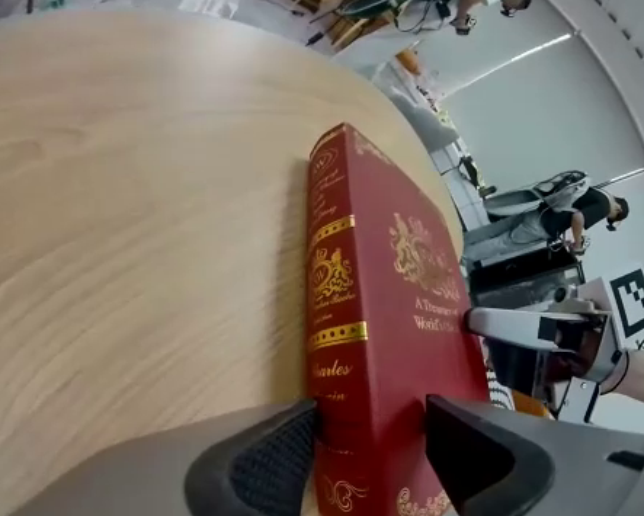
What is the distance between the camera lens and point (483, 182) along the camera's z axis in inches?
85.87

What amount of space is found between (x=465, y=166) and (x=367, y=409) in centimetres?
285.9

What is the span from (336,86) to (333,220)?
0.387 m

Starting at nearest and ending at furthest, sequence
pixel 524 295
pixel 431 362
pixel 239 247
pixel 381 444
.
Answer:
pixel 381 444
pixel 431 362
pixel 239 247
pixel 524 295

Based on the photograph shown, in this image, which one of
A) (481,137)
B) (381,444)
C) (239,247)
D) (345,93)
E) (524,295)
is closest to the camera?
(381,444)

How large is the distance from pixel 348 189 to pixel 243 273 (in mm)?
80

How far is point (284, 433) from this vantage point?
62mm

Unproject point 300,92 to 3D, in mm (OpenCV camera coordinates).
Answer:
(-38, -228, 280)

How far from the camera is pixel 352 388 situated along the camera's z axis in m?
0.083

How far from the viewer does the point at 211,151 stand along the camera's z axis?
0.161 m

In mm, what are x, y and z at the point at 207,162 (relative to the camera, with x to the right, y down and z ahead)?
(-85, -70, 155)

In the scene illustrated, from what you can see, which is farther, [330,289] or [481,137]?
[481,137]

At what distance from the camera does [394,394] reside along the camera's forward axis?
0.081 metres

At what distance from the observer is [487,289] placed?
1.660m

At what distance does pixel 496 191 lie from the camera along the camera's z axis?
205.1cm

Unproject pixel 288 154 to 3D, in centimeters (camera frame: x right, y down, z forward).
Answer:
(-3.4, -10.0, 21.2)

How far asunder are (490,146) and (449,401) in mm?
3061

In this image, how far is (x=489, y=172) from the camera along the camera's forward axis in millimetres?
2109

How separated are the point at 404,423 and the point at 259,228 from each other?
0.147m

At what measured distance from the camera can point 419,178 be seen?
17.79 inches

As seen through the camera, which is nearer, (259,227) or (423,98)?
(259,227)

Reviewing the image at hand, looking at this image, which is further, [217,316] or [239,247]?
[239,247]

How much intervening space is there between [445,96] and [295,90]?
9.979 feet
